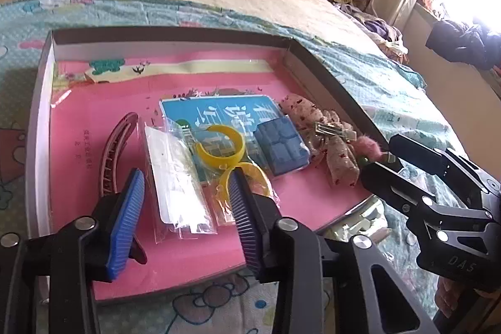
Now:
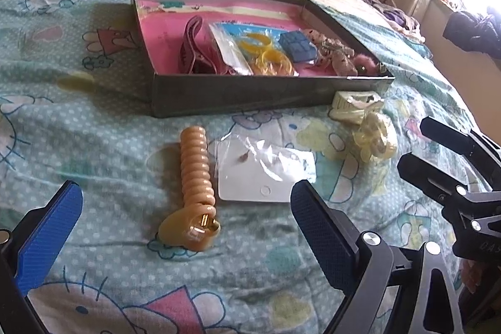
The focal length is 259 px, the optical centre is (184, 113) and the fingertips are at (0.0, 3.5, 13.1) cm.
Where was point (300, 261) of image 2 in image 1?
out of view
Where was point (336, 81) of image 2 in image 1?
[334, 221]
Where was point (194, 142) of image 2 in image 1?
out of view
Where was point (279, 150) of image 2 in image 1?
out of view
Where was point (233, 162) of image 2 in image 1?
out of view
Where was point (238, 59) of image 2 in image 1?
[189, 182]
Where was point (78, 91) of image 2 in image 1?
out of view
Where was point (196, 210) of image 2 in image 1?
out of view
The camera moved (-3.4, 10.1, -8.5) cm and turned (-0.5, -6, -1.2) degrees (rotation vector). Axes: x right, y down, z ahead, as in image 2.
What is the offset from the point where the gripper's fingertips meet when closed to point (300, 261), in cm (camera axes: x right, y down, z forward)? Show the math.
In image 1: out of view, so can't triangulate
Depth by eye ≈ 12.8 cm
Right of the camera ≈ 7.1 cm
Down from the camera ≈ 9.1 cm
Offset = (right, down, depth) - fingertips = (7.1, 9.1, 12.8) - (0.0, 3.5, 13.1) = (7.1, 5.6, -0.3) cm
Between the fingers? no
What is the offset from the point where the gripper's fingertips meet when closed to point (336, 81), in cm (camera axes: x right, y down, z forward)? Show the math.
In image 1: (334, 221)
Lens distortion: too large to triangulate
Depth by eye ≈ 20.9 cm
Right of the camera ≈ 14.1 cm
Down from the camera ≈ -2.9 cm
Offset = (right, down, depth) - fingertips = (14.1, -2.9, 20.9) - (0.0, 3.5, 13.1) = (14.1, -6.4, 7.8) cm
Between the fingers? no
